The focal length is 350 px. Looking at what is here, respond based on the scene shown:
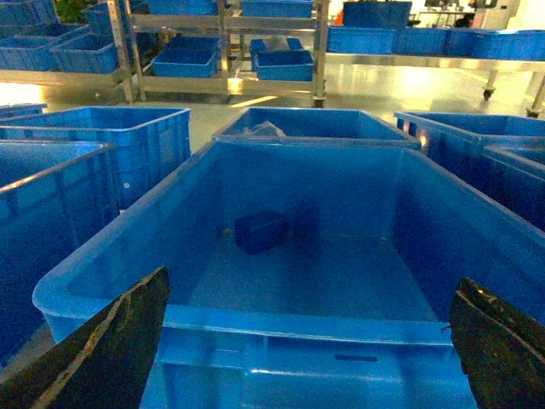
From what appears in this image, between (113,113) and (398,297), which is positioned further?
(113,113)

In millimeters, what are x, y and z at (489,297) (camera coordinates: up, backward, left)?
(-22, -87, -53)

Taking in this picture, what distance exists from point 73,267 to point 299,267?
344 millimetres

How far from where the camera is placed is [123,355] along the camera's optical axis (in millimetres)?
79

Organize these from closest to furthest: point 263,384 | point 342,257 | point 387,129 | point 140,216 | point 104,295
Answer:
point 263,384 < point 104,295 < point 140,216 < point 342,257 < point 387,129

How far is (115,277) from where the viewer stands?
23.7 centimetres

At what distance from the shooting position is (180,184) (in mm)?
369

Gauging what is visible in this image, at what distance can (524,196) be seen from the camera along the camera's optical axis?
46.8cm

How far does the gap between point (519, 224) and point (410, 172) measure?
238 mm

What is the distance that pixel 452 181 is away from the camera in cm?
38.1

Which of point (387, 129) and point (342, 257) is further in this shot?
point (387, 129)

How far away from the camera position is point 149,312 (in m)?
0.09

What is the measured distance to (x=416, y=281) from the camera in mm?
466

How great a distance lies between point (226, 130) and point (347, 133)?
0.47 m

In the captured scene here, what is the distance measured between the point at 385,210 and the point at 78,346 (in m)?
0.54

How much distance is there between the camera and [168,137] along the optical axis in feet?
2.73

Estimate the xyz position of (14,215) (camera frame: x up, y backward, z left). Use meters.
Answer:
(-0.002, -0.330, 0.258)

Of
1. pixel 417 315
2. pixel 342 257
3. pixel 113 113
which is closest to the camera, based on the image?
pixel 417 315

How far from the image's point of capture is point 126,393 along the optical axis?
0.08 metres

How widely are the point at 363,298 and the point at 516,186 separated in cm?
27.6

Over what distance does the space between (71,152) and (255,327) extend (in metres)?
0.51

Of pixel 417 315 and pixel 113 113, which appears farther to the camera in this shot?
pixel 113 113

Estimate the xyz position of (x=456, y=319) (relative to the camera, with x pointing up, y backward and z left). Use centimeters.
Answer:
(-3.1, -9.8, -5.0)
